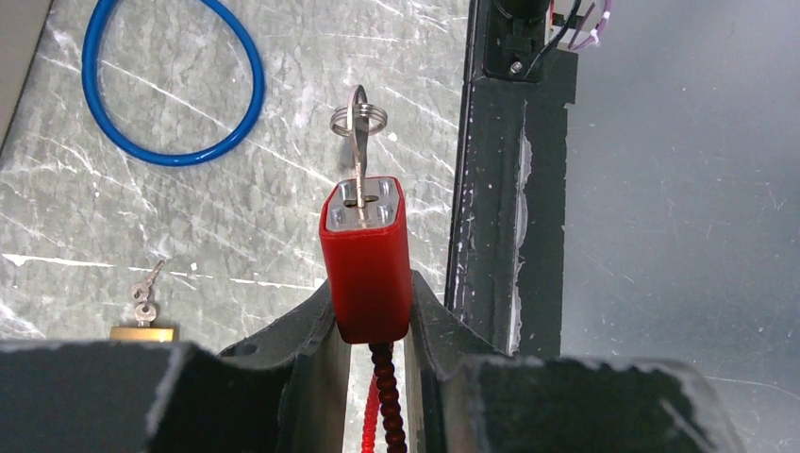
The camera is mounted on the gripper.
The along-axis distance from the fingertips to the thin key at <140, 292> works out to 116 mm.
The thin key at <140, 292> lies to the gripper's left.
